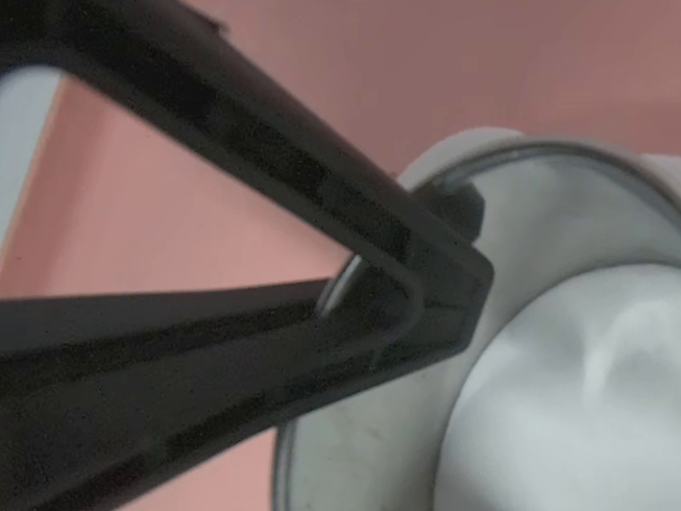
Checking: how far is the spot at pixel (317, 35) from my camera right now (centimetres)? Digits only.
18.4
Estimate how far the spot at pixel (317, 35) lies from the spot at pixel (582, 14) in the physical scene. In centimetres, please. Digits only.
6.9
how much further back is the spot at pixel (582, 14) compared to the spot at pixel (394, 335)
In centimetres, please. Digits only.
3.5
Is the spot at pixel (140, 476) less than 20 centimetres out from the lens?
yep
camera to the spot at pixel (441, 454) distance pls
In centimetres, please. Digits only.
11.7
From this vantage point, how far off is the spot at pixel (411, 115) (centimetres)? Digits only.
15.6
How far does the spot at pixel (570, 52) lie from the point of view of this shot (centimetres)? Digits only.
13.4
